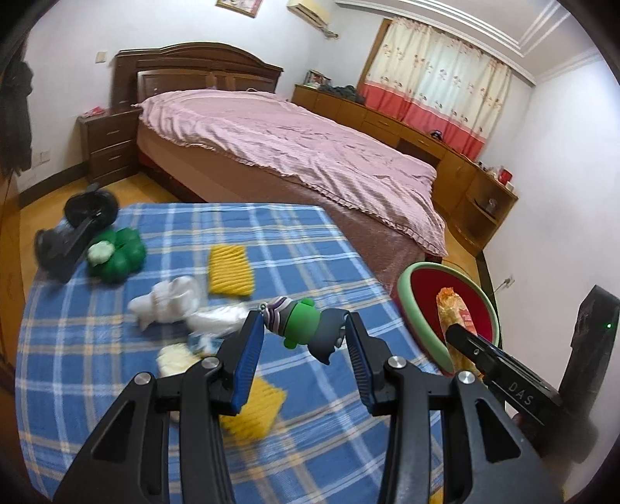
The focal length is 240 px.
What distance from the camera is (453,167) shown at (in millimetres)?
2357

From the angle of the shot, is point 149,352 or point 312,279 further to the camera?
point 312,279

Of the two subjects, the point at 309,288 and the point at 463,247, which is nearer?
the point at 309,288

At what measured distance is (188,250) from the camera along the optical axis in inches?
12.64

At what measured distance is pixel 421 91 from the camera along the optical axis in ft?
7.815

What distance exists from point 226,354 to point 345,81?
3922 millimetres

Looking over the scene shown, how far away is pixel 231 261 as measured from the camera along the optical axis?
31.6cm

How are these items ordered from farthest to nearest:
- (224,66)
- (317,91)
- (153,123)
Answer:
(317,91) → (224,66) → (153,123)

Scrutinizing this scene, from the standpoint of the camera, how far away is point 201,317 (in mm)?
220

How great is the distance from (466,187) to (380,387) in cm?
299.7

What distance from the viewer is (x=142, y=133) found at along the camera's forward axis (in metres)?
1.153

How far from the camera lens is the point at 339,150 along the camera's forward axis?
125.9 cm

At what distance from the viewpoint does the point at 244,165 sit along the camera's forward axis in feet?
3.030

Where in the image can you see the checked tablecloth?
(116, 387)

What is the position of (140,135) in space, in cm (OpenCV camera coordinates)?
(-113.5, -82.3, 117.4)

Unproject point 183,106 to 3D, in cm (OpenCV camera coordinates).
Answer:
(-84.9, -103.4, 123.5)

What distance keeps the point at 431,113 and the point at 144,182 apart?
3.368 meters

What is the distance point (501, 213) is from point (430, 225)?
1.862m
